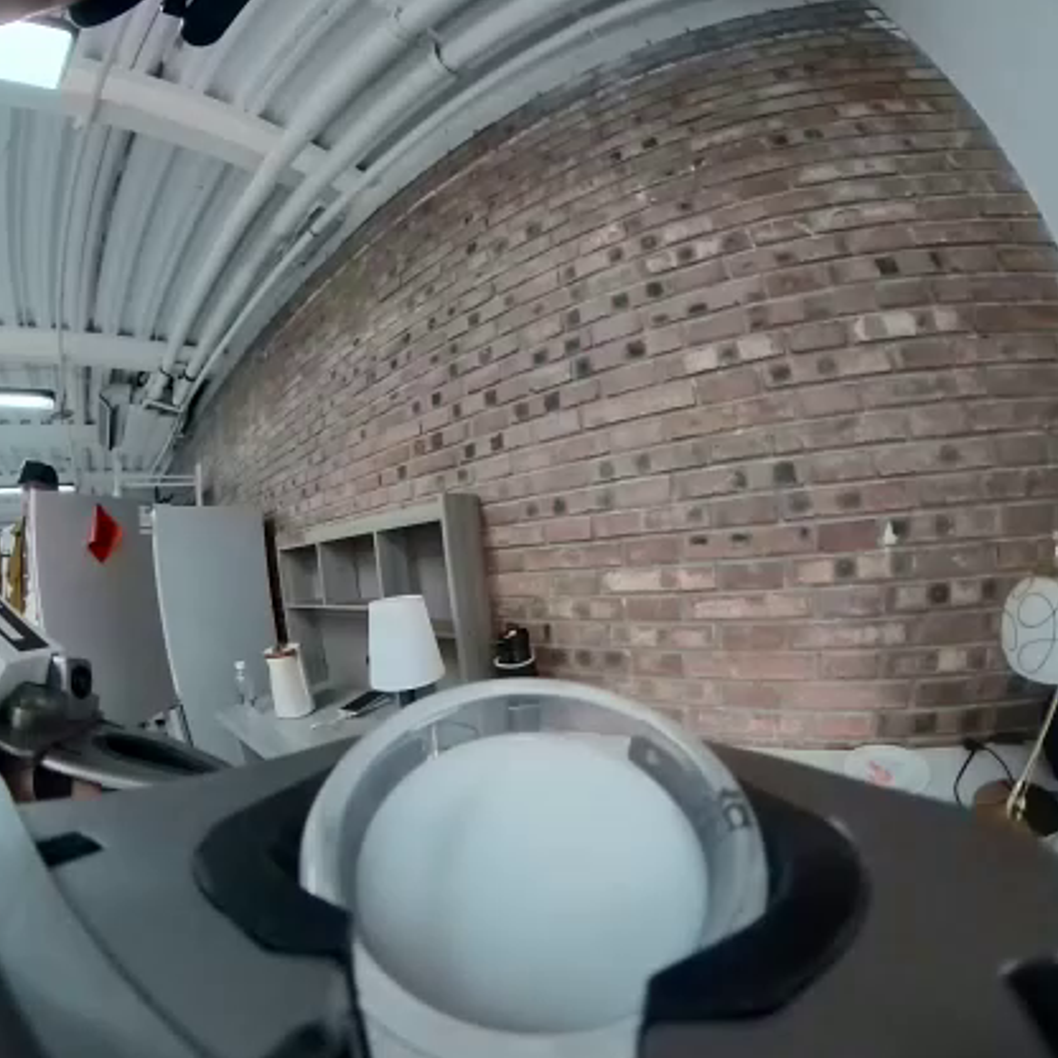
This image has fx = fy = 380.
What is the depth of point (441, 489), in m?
1.05
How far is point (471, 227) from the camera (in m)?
0.92
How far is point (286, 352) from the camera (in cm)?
157.2
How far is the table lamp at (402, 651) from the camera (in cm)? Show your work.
Real size ≈ 13.9 cm
Endpoints: (370, 651), (438, 651)
Size in pixels = 438 - 370 = 68 px
Depth = focal length * real size / size in pixels = 380 * 13.9 / 68 = 77.7 cm
